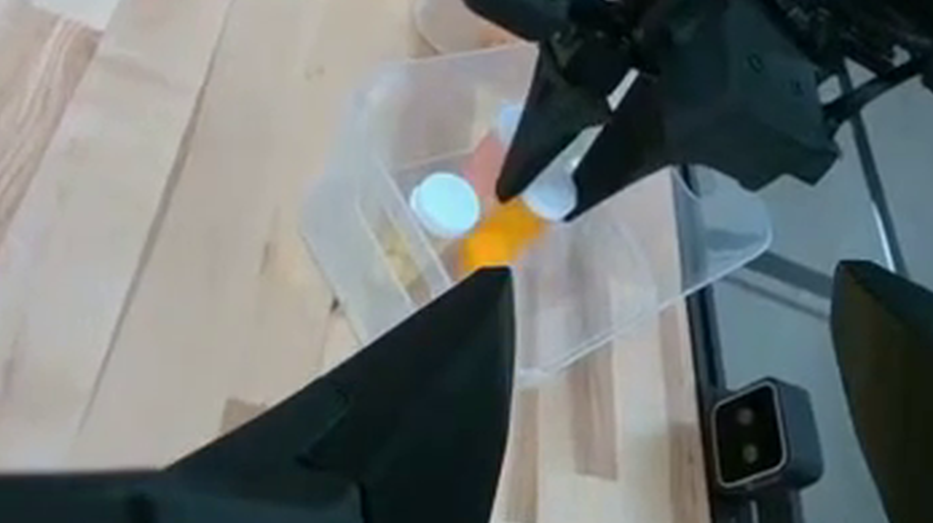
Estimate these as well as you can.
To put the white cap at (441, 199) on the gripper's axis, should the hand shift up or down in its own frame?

down

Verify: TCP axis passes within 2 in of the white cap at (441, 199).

nope

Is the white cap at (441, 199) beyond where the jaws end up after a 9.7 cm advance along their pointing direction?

yep

